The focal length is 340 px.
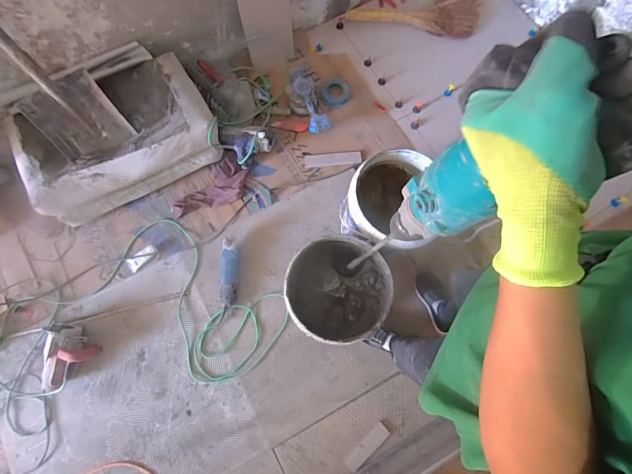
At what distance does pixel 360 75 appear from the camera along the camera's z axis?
4.988ft

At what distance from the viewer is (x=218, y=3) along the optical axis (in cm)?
120.4

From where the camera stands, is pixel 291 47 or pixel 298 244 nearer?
pixel 298 244

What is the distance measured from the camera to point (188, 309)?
1200mm

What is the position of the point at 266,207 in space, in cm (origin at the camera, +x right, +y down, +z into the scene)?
(-19.6, -11.6, 132.1)

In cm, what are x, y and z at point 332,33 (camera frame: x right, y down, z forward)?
(7.4, -92.9, 154.4)

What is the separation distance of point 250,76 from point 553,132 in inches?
55.91

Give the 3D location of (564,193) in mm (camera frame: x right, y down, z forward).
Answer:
(145, -25, 200)

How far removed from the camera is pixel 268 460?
1.08m

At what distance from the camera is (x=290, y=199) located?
4.407ft

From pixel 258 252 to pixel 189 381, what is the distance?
506 millimetres

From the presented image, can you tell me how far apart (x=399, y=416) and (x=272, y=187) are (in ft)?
3.14

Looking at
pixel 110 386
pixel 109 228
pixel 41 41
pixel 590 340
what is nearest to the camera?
pixel 590 340

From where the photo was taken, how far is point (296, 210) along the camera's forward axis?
1.33 metres

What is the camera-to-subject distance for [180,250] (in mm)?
1235

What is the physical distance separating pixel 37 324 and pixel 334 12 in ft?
5.67

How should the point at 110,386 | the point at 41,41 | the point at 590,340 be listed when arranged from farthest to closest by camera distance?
the point at 110,386 > the point at 41,41 > the point at 590,340

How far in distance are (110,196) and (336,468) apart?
119.4 cm

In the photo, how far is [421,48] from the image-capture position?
5.090 feet

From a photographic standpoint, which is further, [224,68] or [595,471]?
[224,68]

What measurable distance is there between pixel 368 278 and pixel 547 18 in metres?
1.56

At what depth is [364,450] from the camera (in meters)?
1.10

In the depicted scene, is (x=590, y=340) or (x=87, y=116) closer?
(x=590, y=340)
